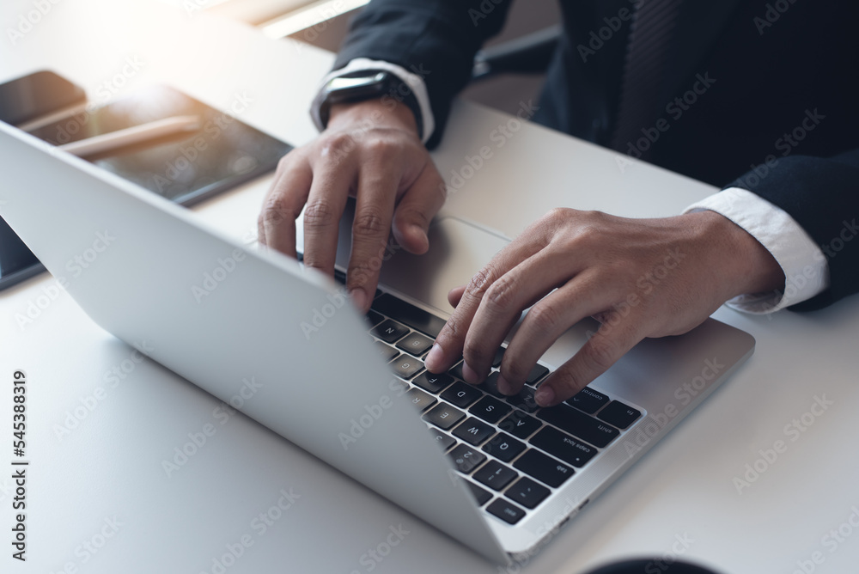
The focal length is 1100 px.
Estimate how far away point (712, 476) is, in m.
0.537
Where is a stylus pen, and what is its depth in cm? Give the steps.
Position in the image: (132, 135)
Edge pixels: (60, 149), (199, 119)
Span in the image = sqrt((199 - 60)^2 + (149 - 119)^2) = 142 px
Actual span ≈ 10.3 cm
Distance = focal length * actual span / span in the image = 1100 * 10.3 / 142 = 79.8 cm
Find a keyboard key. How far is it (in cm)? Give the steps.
Position in the image: (579, 424)
Edge pixels: (540, 409), (614, 438)
Span in the image = sqrt((614 - 540)^2 + (438 - 409)^2) = 79 px
Actual span ≈ 4.0 cm
Distance = focal length * actual span / span in the image = 1100 * 4.0 / 79 = 55.7 cm
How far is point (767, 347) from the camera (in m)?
0.612
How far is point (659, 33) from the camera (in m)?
0.850
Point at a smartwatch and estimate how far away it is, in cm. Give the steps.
Position in the image: (368, 91)
Edge pixels: (322, 89), (417, 98)
Span in the image = sqrt((417 - 322)^2 + (98 - 89)^2) = 95 px
Actual span ≈ 6.9 cm
Distance = focal length * actual span / span in the image = 1100 * 6.9 / 95 = 79.9 cm
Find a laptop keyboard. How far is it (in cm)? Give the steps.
Position in the image: (492, 418)
Edge pixels: (335, 277), (580, 470)
Span in the image = sqrt((580 - 335)^2 + (470 - 277)^2) = 312 px
Actual span ≈ 15.6 cm
Distance = focal length * actual span / span in the image = 1100 * 15.6 / 312 = 55.0 cm
